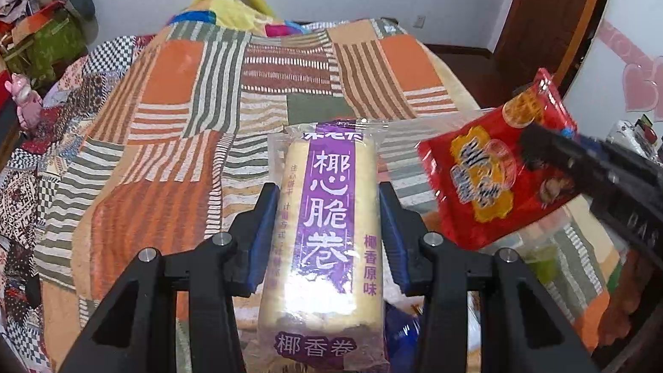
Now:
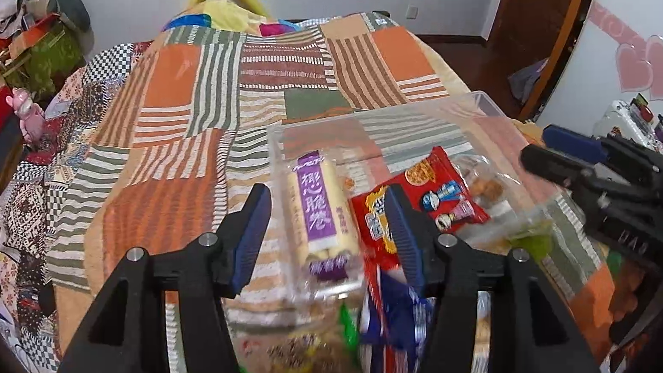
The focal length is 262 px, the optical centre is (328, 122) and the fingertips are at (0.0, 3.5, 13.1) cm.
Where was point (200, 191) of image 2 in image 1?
[194, 197]
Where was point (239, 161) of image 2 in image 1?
[236, 168]
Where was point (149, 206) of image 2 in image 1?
[140, 207]
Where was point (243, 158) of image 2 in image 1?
[240, 165]
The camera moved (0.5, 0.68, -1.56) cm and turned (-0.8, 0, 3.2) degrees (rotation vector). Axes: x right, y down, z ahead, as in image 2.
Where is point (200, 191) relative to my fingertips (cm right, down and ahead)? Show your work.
In image 1: (194, 197)
Lens distortion: too large to triangulate
Depth by eye ~ 28.1 cm
Right of the camera ~ -15.5 cm
Down from the camera ~ 8.3 cm
From the fingertips = (right, down, depth) - fingertips = (-15.5, 8.3, 28.1) - (0.0, 3.5, 13.1) = (-15.5, 4.8, 15.0) cm
If I closed now, would that point be between the fingertips? no
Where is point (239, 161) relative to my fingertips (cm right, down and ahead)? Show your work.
In image 1: (236, 168)
Lens distortion: small
With the camera's turn undone = (236, 168) rotated by (0.8, 0, -3.2) degrees = (239, 169)
Parallax in y = 169 - 161 = 8 px, too small to triangulate
Depth by eye ~ 31.4 cm
Right of the camera ~ -11.2 cm
Down from the camera ~ 4.9 cm
From the fingertips = (right, down, depth) - fingertips = (-11.2, 4.9, 31.4) - (0.0, 3.5, 13.1) = (-11.2, 1.4, 18.3) cm
If I closed now, would that point be between the fingertips? no
